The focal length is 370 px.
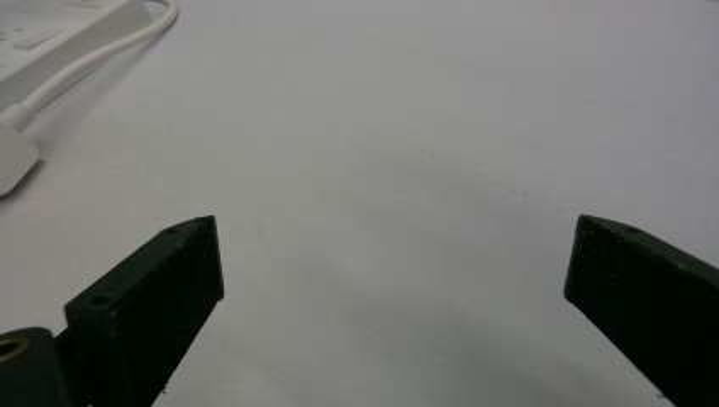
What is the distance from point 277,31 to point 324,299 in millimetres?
213

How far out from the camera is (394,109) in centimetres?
20.1

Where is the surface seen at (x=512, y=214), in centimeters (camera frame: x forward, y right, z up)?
(15.3, 6.4, -0.4)

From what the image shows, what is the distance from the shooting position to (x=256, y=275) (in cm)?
14.2

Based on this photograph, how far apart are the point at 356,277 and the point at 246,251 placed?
0.046 meters

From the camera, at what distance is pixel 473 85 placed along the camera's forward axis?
21.0 centimetres

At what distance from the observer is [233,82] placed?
8.96 inches

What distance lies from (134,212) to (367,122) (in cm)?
12.0

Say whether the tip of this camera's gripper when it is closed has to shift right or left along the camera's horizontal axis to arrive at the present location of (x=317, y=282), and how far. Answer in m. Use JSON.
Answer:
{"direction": "left", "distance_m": 0.024}

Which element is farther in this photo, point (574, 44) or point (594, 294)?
point (574, 44)

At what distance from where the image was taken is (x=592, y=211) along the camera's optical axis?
15.1cm

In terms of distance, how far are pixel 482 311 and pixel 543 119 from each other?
114 mm

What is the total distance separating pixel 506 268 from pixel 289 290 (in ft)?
0.267

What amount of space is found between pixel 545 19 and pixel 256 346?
0.898 ft

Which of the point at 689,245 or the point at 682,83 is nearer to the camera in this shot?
the point at 689,245

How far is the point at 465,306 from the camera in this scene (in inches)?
5.09

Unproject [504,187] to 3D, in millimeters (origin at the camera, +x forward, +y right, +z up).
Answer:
(162, 65, 8)

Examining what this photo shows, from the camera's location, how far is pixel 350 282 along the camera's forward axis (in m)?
0.138

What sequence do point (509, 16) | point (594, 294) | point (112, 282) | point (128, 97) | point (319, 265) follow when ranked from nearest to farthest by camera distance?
point (112, 282) < point (594, 294) < point (319, 265) < point (128, 97) < point (509, 16)

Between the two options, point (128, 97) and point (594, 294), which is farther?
point (128, 97)

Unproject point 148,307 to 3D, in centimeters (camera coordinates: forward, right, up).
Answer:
(6.3, -3.6, -1.8)

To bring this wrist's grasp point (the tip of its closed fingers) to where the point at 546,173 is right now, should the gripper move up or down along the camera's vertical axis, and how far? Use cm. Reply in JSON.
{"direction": "up", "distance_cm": 2.2}

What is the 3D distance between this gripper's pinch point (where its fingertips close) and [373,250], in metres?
0.035

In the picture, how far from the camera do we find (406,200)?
160 millimetres

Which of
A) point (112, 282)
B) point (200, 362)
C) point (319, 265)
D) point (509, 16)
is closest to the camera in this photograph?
point (112, 282)

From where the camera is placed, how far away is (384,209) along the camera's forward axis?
0.158 metres

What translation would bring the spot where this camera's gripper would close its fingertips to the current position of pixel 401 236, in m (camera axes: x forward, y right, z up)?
(0.037, 0.008, -0.005)
